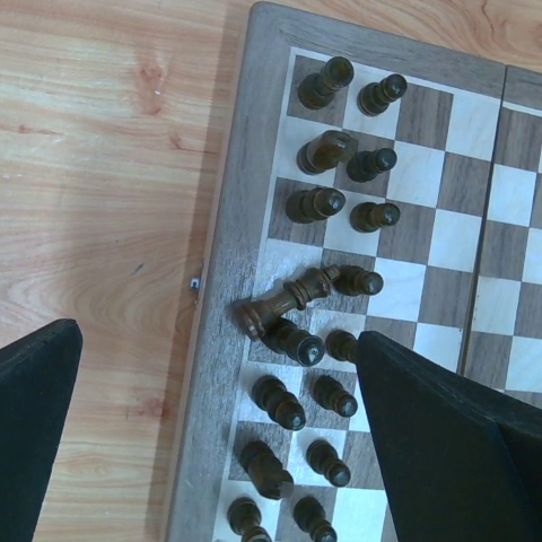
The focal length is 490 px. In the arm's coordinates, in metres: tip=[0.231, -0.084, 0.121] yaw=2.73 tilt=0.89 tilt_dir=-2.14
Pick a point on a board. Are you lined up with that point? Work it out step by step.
Board: at (452, 127)
Spot straight below the gripper: (174, 311)
Gap right in the picture ≈ 0.140 m
Gap up in the picture ≈ 0.101 m
Picture right, in the arm's axes = (cos(yaw), sin(yaw)) = (cos(2.73), sin(2.73)) = (-0.916, 0.400)
Picture up, in the arm's axes = (-sin(yaw), cos(yaw)) = (-0.400, -0.916)
Move = gap right * picture right + gap up * picture up = 0.140 * (-0.916, 0.400) + 0.101 * (-0.400, -0.916) = (-0.169, -0.037) m
New position = tip + move = (0.231, -0.084) + (-0.169, -0.037) = (0.062, -0.121) m
Length of the move = sqrt((-0.169)^2 + (-0.037)^2) = 0.173 m
Lined up (within 0.02 m)? 0.173 >= 0.02, so no
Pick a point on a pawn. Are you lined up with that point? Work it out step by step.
Pawn: at (378, 95)
Spot straight below the gripper: (174, 311)
Gap right in the picture ≈ 0.088 m
Gap up in the picture ≈ 0.105 m
Picture right, in the arm's axes = (cos(yaw), sin(yaw)) = (cos(2.73), sin(2.73)) = (-0.916, 0.400)
Picture up, in the arm's axes = (-sin(yaw), cos(yaw)) = (-0.400, -0.916)
Move = gap right * picture right + gap up * picture up = 0.088 * (-0.916, 0.400) + 0.105 * (-0.400, -0.916) = (-0.123, -0.061) m
New position = tip + move = (0.231, -0.084) + (-0.123, -0.061) = (0.108, -0.145) m
Length of the move = sqrt((-0.123)^2 + (-0.061)^2) = 0.137 m
Lined up (within 0.02 m)? 0.137 >= 0.02, so no
